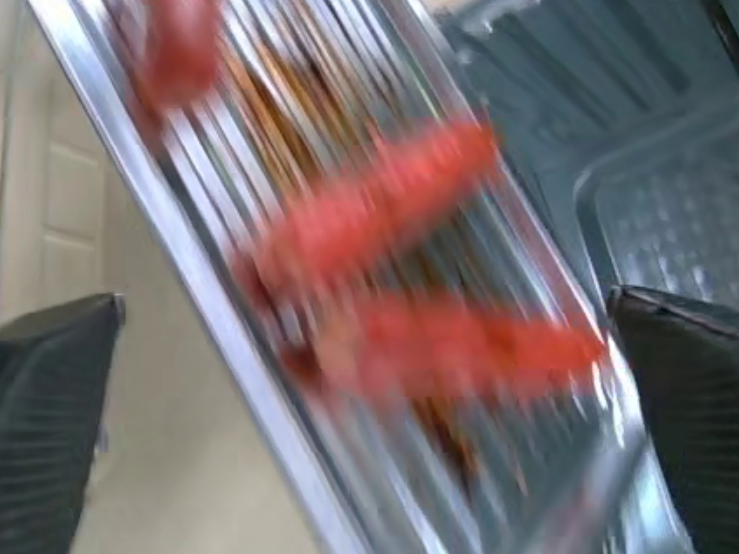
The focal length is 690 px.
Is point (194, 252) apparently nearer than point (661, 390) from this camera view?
No

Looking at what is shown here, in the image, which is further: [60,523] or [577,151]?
[577,151]

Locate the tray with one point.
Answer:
(259,243)

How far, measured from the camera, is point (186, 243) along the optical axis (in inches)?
4.96

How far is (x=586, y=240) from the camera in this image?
39.5 centimetres

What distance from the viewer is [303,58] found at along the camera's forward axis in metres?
0.185

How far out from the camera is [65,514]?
0.256 feet

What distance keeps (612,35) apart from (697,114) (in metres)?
0.078

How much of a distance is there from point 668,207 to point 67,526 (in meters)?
0.358

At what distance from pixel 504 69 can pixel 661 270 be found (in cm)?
13.8

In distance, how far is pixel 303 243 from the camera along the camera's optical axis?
0.460ft

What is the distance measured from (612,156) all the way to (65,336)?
357mm

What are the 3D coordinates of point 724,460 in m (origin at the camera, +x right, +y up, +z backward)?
(0.038, -0.020, -0.076)

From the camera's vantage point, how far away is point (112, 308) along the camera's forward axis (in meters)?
0.097

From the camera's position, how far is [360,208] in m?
0.155

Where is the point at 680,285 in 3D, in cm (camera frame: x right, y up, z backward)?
(16.2, -0.4, -36.6)

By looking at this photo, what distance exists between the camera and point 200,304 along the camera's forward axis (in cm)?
12.3

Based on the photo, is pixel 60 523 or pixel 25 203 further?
pixel 25 203
